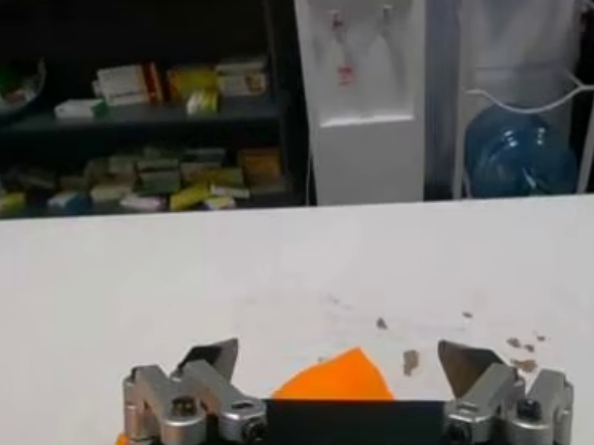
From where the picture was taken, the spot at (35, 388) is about twenty-eight centimetres away.
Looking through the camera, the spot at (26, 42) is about one hundred seventy centimetres away.
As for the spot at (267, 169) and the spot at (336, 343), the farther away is the spot at (267, 169).
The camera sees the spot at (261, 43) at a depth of one hundred sixty-one centimetres.
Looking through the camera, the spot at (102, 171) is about one hundred eighty-two centimetres away.
